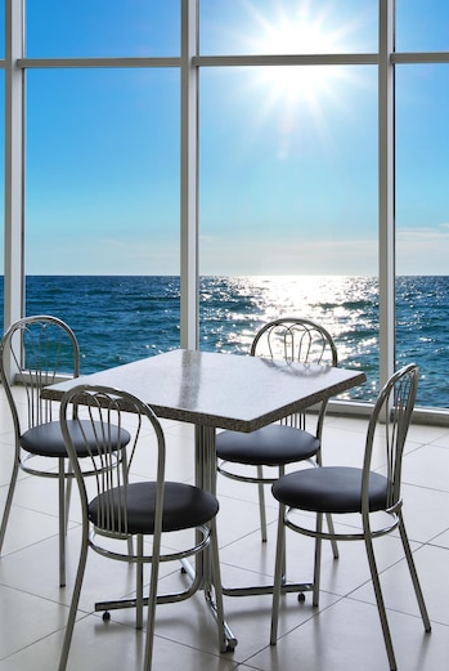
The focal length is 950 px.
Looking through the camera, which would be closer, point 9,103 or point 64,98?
point 9,103

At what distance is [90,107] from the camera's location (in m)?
18.7

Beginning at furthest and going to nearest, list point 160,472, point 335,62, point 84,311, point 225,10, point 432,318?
point 84,311
point 432,318
point 225,10
point 335,62
point 160,472

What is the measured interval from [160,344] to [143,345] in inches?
28.3

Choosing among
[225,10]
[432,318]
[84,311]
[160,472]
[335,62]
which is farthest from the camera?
[84,311]

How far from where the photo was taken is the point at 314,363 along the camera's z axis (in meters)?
3.31

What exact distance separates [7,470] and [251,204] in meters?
12.4

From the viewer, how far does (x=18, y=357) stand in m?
6.23

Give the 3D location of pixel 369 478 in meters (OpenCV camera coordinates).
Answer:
(0.42, 0.41, 2.73)

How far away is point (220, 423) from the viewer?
2522 mm

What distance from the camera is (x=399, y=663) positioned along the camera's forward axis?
2.53 meters

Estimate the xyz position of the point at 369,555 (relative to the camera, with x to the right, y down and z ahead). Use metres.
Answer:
(0.39, 0.58, 2.53)

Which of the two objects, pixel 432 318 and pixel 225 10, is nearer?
pixel 225 10

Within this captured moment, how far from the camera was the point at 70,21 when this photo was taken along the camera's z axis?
16.3 metres

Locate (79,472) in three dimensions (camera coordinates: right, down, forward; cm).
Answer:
(-37, 35, 242)

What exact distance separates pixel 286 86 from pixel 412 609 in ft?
34.5

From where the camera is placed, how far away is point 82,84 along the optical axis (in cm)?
1857

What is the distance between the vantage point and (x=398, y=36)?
205 inches

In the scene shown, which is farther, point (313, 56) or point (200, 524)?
point (313, 56)

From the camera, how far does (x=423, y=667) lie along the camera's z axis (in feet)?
8.25

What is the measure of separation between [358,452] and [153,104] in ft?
50.3

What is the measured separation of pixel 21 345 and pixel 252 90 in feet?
28.4

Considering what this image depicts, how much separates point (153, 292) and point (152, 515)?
756 inches
